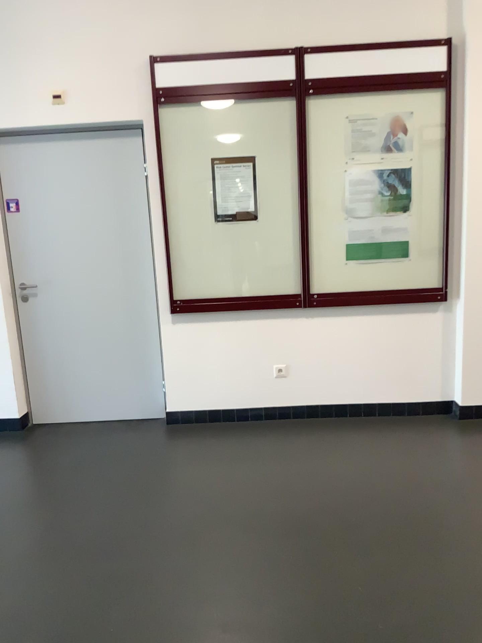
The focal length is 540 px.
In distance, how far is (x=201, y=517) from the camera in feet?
8.41

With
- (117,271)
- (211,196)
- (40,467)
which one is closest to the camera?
(40,467)

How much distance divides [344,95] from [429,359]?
1809 mm

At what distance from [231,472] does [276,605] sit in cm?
108

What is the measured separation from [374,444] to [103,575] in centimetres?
176

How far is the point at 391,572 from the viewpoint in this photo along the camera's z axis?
2.11 m

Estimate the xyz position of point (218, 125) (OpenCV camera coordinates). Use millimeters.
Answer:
(-149, -1222, 3381)

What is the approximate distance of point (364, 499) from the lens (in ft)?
8.69

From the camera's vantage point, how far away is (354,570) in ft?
7.00

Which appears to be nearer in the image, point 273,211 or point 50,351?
point 273,211

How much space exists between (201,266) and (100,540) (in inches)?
71.0

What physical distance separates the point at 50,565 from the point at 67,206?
7.50 feet

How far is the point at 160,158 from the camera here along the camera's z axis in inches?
134

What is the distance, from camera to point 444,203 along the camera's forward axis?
3.43m

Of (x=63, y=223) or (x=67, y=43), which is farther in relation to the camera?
(x=63, y=223)

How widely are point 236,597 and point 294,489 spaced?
0.84 meters

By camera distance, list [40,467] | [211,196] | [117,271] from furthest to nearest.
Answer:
[117,271] → [211,196] → [40,467]

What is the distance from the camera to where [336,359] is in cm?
367

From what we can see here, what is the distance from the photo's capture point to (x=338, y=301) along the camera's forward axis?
358 cm

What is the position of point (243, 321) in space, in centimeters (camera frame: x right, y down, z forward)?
(1, 1, 364)

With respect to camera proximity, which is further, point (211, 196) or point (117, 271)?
point (117, 271)

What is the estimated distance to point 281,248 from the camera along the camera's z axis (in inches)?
139

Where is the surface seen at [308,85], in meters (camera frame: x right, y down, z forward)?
(0.41, -1.44, 3.29)
